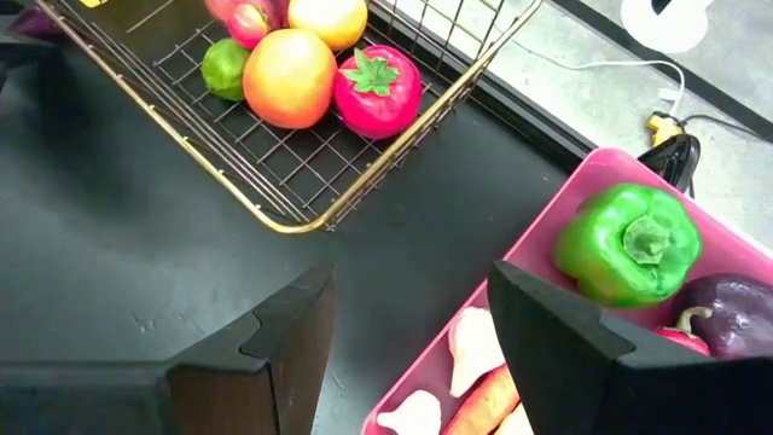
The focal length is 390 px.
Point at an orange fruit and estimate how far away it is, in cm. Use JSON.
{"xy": [291, 62], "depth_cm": 28.3}
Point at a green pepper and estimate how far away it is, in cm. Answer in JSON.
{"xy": [629, 245], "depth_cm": 23.7}
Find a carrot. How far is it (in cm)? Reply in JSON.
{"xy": [489, 404], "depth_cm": 25.7}
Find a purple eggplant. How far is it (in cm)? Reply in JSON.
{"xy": [737, 331], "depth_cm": 23.9}
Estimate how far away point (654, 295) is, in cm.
23.5
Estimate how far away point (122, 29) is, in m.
0.372
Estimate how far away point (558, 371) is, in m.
0.073
